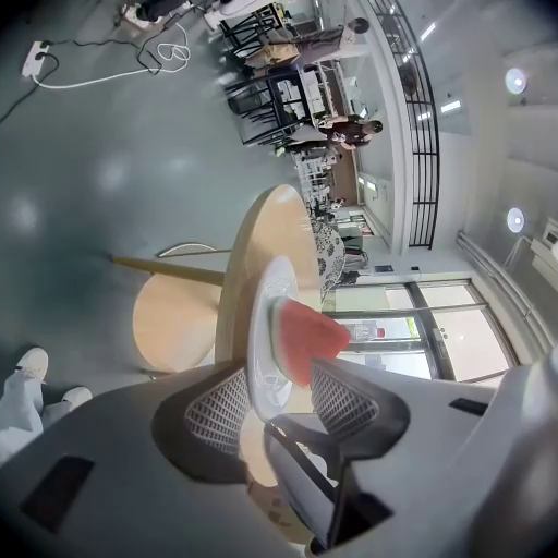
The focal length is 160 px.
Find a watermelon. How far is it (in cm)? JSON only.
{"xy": [303, 338], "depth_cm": 12.6}
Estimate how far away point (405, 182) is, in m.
2.870
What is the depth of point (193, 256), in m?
0.795
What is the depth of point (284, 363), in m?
0.124
